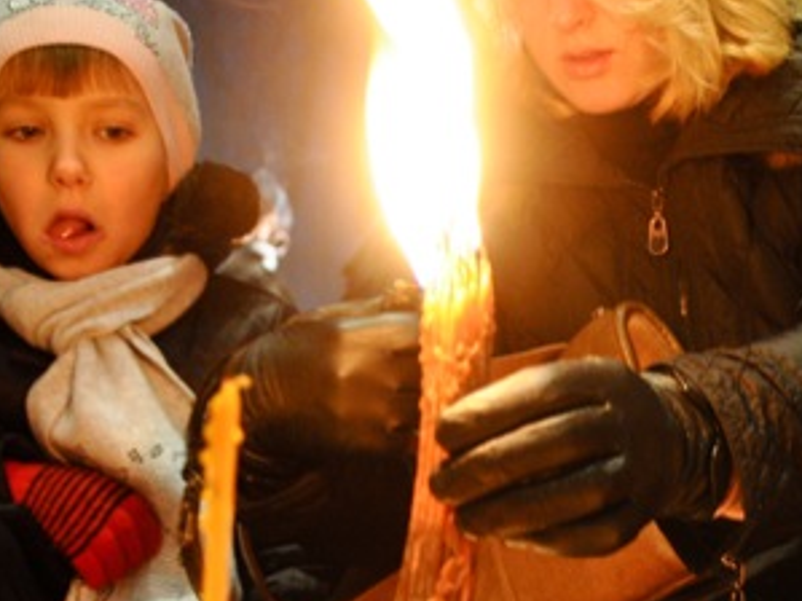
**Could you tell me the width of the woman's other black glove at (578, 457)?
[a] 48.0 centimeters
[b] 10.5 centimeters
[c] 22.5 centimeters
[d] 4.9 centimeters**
[b]

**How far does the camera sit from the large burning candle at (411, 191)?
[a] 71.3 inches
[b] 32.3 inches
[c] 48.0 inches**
[c]

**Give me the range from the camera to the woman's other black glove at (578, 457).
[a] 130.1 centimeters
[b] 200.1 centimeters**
[a]

